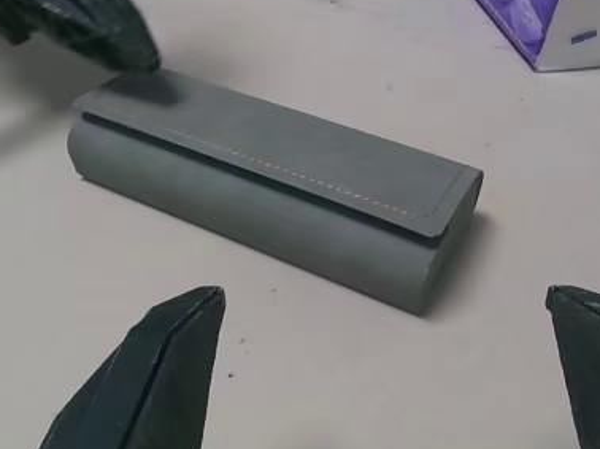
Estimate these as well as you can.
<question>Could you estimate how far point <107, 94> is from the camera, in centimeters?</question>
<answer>Somewhere near 25.1 cm.</answer>
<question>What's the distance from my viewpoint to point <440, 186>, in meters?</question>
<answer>I'd say 0.212 m.</answer>
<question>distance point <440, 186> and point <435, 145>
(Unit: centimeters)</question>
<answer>I get 6.9 cm.</answer>
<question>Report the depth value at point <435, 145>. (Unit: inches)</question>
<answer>About 10.9 in.</answer>
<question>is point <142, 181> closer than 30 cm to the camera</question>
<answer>Yes</answer>
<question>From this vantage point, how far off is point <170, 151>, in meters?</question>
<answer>Estimated at 0.234 m.</answer>
